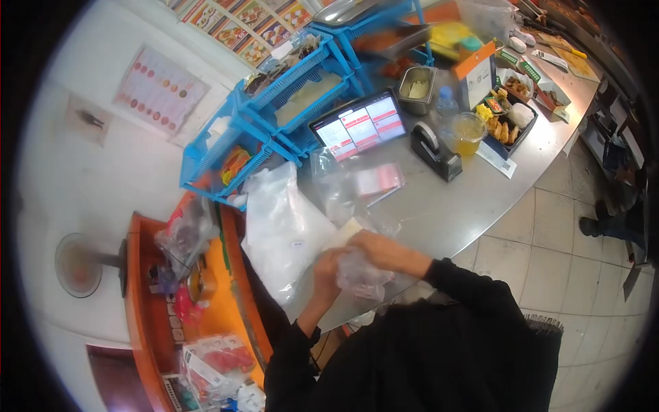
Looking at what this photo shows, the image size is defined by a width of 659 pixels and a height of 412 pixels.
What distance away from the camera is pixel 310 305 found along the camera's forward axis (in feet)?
1.227

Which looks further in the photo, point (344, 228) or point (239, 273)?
point (239, 273)

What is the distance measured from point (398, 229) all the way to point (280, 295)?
0.414m

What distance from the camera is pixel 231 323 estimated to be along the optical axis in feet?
2.626

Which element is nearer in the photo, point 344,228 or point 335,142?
point 344,228

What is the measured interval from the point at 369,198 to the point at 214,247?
2.615ft

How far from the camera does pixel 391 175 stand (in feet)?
1.847

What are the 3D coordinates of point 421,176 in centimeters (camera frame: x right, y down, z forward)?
(22.3, -10.5, 54.2)

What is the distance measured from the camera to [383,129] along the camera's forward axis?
585 millimetres

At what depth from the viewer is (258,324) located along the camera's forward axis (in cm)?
73.4

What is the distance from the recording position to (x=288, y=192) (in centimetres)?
65.5

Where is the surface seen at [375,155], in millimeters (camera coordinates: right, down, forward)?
(106, -178, 611)

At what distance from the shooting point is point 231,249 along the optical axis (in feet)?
2.801

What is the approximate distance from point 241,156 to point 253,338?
0.686m

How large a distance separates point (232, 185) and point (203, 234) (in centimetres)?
34.0

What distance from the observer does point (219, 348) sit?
1.947 ft

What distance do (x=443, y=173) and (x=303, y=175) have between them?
1.492 feet

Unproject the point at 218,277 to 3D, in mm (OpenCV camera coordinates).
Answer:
(-583, 305, 860)

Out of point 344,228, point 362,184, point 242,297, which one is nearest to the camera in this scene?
point 344,228

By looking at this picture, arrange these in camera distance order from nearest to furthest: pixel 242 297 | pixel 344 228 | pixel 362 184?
pixel 344 228, pixel 362 184, pixel 242 297

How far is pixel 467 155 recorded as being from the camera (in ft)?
1.623

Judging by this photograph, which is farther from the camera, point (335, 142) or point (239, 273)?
point (239, 273)

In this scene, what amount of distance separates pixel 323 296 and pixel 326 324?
0.179 metres
